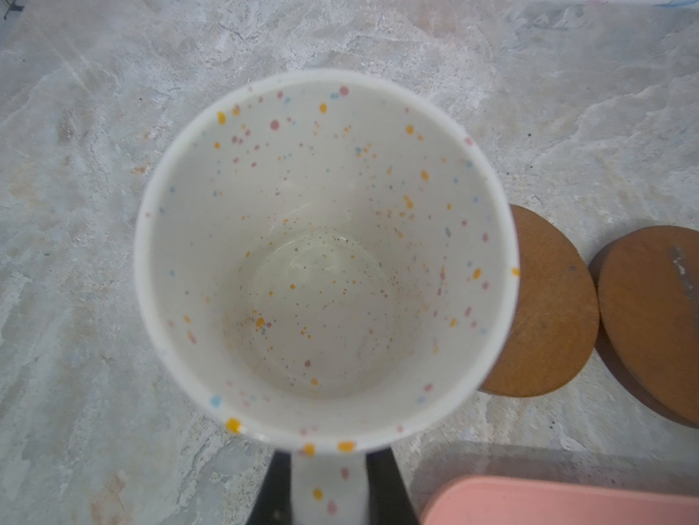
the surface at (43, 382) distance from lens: 15.1 cm
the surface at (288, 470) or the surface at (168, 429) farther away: the surface at (168, 429)
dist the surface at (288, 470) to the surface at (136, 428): 13.8 cm
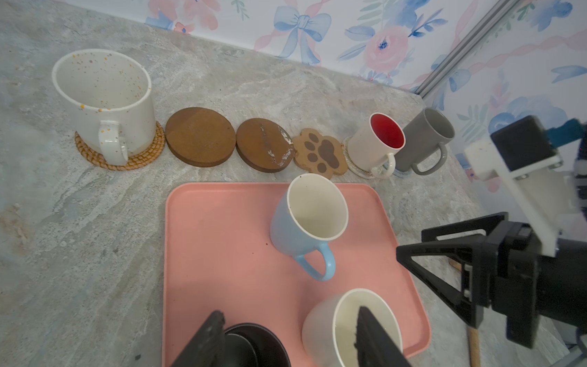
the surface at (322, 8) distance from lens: 54.6 cm
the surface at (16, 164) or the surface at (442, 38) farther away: the surface at (442, 38)
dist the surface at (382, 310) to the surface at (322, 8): 58.6 cm
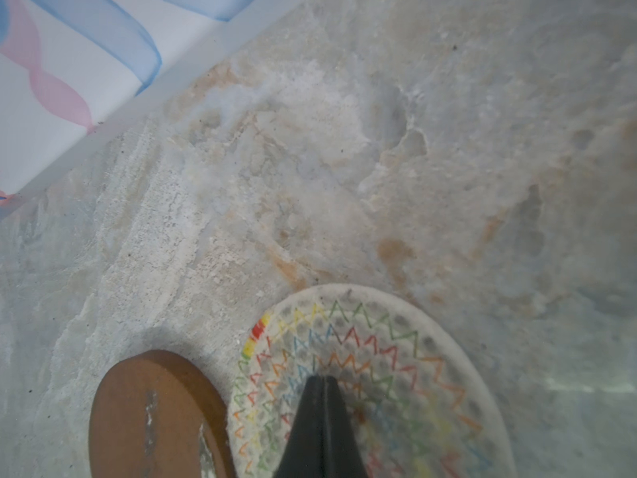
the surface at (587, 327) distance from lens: 7.3 cm
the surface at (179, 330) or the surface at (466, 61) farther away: the surface at (179, 330)
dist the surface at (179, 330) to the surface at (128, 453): 7.1 cm
